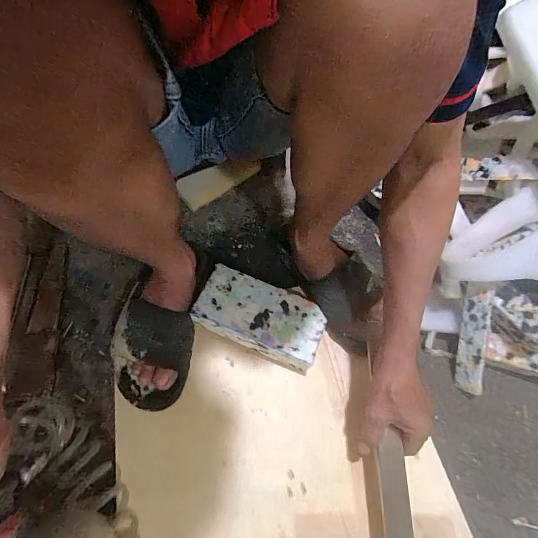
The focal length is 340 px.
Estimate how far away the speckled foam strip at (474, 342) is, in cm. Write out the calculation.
Endpoints: (481, 292), (467, 393)
Real size ≈ 15.1 cm
Size in the image = √((481 − 467)² + (393 − 292)²) = 102 px
Distance from the camera = focal length × real size / size in the image = 340 × 15.1 / 102 = 50.3 cm
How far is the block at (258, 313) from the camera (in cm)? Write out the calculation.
Endpoints: (203, 287), (319, 345)
Real size ≈ 19.8 cm
Size in the image = √((319 − 203)² + (345 − 287)²) = 130 px
Distance from the camera = focal length × real size / size in the image = 340 × 19.8 / 130 = 51.8 cm
